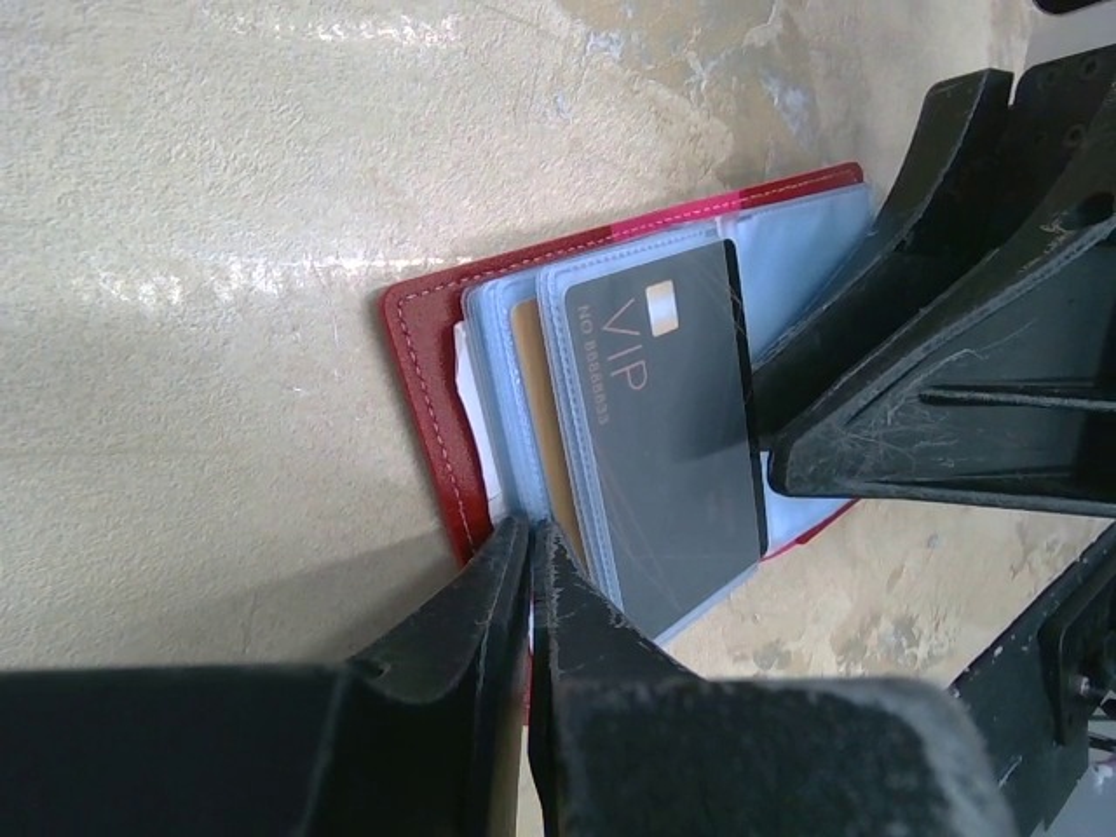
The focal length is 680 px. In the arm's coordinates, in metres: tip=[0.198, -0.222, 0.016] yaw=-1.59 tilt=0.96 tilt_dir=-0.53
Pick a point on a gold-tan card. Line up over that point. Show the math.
Gold-tan card: pixel (525, 314)
Where the gripper would land: (513, 530)
Gap right in the picture ≈ -0.007 m
Gap up in the picture ≈ 0.047 m
Picture right, in the arm's axes = (cos(yaw), sin(yaw)) = (cos(-1.59), sin(-1.59)) = (-0.019, -1.000)
Picture up, in the arm's axes = (-sin(yaw), cos(yaw)) = (1.000, -0.019)
Move = gap right × picture right + gap up × picture up = -0.007 × (-0.019, -1.000) + 0.047 × (1.000, -0.019) = (0.047, 0.006) m
Goal = tip + move = (0.198, -0.222) + (0.047, 0.006) = (0.245, -0.216) m
Length of the move = √(0.047² + 0.006²) = 0.047 m
Lined up to begin with (within 0.02 m)? 0.047 ≥ 0.02, so no
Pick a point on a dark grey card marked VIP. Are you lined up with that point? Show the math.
Dark grey card marked VIP: pixel (656, 330)
Where the gripper would land: (513, 530)
Gap right in the picture ≈ 0.026 m
Gap up in the picture ≈ 0.046 m
Picture right, in the arm's axes = (cos(yaw), sin(yaw)) = (cos(-1.59), sin(-1.59)) = (-0.019, -1.000)
Picture up, in the arm's axes = (-sin(yaw), cos(yaw)) = (1.000, -0.019)
Move = gap right × picture right + gap up × picture up = 0.026 × (-0.019, -1.000) + 0.046 × (1.000, -0.019) = (0.046, -0.027) m
Goal = tip + move = (0.198, -0.222) + (0.046, -0.027) = (0.244, -0.249) m
Length of the move = √(0.046² + (-0.027)²) = 0.053 m
Lined up (within 0.02 m)? 0.053 ≥ 0.02, so no
